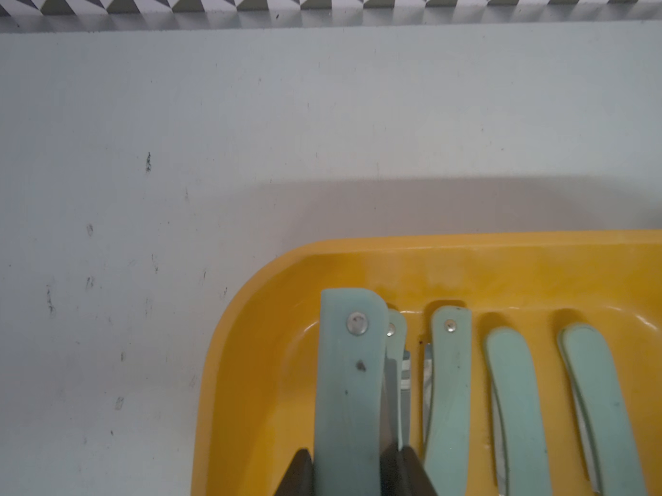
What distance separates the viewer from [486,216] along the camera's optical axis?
0.204 m

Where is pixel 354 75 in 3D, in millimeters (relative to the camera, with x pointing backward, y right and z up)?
(-248, 18, 118)

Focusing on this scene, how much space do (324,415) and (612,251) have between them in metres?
0.135

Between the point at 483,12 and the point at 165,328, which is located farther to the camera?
the point at 483,12

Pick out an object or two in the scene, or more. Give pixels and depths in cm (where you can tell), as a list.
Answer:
- yellow box (250, 315): 13.3 cm
- mint-blue knife (349, 391)

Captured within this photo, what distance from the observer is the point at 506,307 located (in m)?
0.179

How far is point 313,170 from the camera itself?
219 mm

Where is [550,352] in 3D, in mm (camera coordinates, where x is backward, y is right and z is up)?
(-172, 121, -54)

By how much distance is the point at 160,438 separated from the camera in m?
0.166

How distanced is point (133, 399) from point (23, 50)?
27.5 centimetres

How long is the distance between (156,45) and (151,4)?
34 mm

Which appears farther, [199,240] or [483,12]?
[483,12]

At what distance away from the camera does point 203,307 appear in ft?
0.619

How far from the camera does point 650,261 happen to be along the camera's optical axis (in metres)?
0.138

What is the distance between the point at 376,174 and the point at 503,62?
132 millimetres

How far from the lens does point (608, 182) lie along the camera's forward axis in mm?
211

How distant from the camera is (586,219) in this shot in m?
0.202

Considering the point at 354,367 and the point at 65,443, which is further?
the point at 65,443
